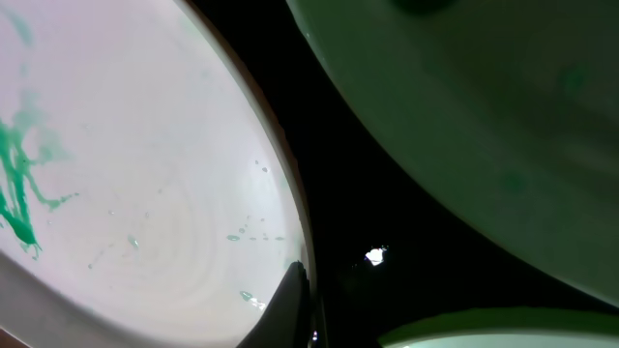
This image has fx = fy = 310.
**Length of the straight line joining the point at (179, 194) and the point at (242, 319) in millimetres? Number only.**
55

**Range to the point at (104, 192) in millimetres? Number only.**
113

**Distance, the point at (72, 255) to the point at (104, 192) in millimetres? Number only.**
44

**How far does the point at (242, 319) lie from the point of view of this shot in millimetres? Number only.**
120

